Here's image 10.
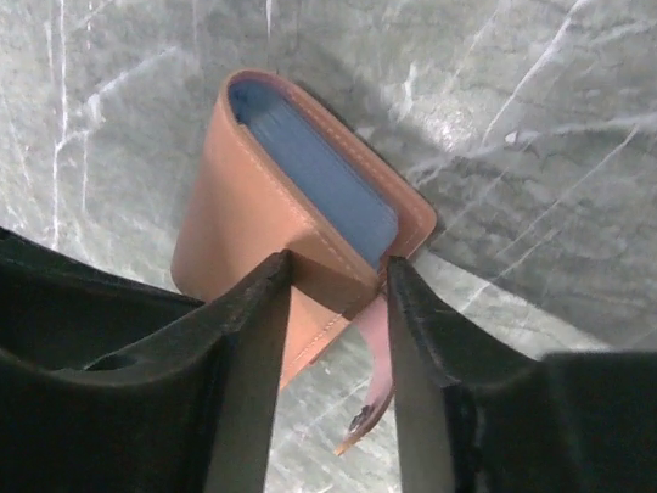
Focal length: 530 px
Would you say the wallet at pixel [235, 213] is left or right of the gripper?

Left.

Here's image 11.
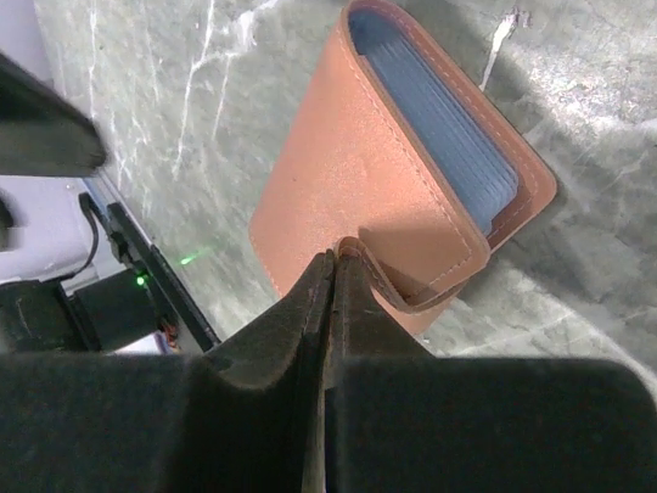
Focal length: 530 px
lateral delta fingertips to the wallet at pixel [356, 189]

Right: 0.005 meters.

